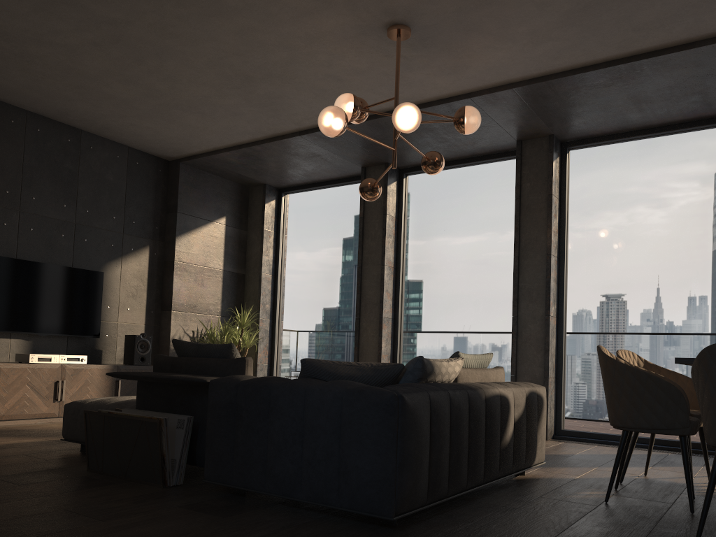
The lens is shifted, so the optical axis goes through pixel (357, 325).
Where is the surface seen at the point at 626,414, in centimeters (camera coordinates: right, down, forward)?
(141, 47, 323)

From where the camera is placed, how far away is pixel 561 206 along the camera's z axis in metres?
6.27

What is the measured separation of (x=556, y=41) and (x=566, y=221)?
7.04 ft

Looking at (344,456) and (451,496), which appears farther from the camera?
(451,496)

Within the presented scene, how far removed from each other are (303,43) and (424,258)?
310 cm

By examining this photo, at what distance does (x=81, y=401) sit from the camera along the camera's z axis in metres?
4.27

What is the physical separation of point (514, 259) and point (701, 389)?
3.75 m

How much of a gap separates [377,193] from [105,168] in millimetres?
3536

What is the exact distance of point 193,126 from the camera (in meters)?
6.42

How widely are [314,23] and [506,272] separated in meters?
3.32

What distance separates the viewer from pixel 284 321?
8293 mm

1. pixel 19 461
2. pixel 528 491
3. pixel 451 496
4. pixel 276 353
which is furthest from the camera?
pixel 276 353

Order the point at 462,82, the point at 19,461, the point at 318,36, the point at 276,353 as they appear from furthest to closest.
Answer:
the point at 276,353 > the point at 462,82 > the point at 318,36 > the point at 19,461

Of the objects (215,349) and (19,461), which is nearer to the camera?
(215,349)

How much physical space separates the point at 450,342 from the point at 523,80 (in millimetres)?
2879

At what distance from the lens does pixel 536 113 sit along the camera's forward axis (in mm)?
5632

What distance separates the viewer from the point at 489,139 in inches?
249

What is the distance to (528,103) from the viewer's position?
5415 mm

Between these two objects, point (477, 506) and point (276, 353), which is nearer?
point (477, 506)

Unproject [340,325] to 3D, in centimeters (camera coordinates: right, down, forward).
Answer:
(-22, 0, 777)

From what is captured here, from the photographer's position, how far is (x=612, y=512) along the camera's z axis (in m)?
3.02

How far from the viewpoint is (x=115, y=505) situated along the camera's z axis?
279 centimetres

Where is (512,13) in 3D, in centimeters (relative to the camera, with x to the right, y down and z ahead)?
(103, -209, 414)
